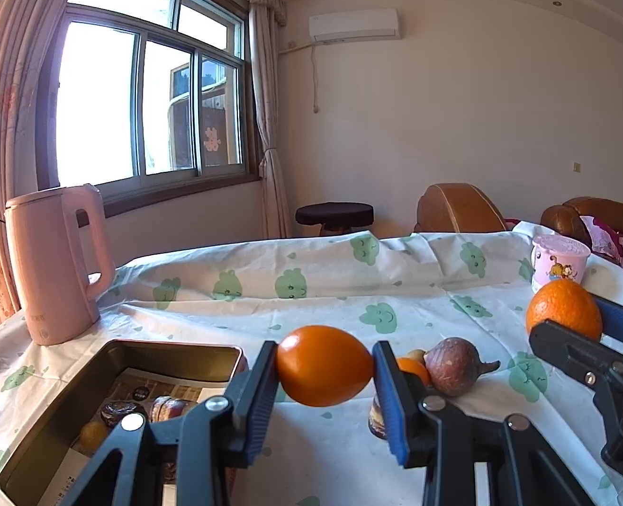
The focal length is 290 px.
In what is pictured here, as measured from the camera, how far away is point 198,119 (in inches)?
65.86

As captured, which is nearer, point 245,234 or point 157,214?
point 157,214

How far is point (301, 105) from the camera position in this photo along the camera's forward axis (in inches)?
94.93

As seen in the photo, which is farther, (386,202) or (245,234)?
(386,202)

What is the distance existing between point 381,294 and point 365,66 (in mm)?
2490

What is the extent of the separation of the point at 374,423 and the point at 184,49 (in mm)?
2147

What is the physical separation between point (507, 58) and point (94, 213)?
9.950 feet

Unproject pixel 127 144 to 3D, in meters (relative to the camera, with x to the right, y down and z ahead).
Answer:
(-0.959, -0.582, 1.215)

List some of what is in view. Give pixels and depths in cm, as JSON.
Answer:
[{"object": "smooth orange fruit", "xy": [323, 364], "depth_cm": 9.8}, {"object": "tin", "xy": [182, 359], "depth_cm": 22.8}]

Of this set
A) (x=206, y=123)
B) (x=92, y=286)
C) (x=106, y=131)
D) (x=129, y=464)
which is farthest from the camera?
(x=206, y=123)

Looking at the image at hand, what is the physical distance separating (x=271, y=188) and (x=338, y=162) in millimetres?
635

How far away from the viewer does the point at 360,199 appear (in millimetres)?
2514

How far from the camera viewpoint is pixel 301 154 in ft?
8.34

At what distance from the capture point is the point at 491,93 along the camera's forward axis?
189.1 cm

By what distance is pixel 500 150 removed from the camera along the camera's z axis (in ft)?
6.63

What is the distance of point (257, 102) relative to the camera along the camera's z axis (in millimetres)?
2110

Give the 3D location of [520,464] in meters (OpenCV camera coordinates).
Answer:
(0.050, 0.050, 0.041)

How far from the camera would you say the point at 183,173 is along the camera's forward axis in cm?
162.5
